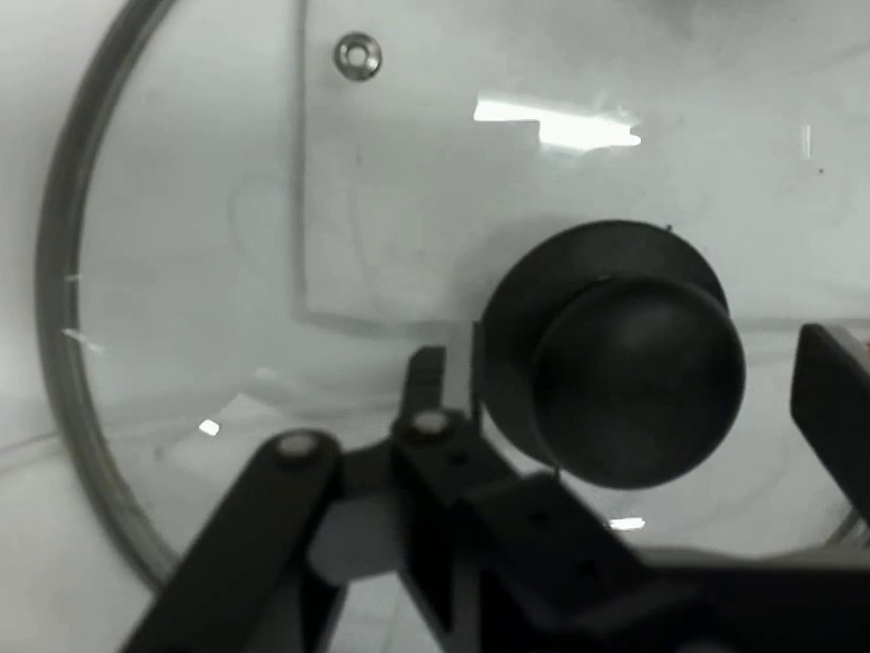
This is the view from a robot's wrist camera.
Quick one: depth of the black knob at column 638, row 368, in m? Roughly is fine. ~0.17 metres
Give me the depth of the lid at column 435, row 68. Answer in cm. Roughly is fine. ~20 centimetres
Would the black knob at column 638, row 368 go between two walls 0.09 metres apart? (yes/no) Yes
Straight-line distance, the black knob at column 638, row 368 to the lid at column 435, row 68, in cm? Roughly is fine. ~9 centimetres
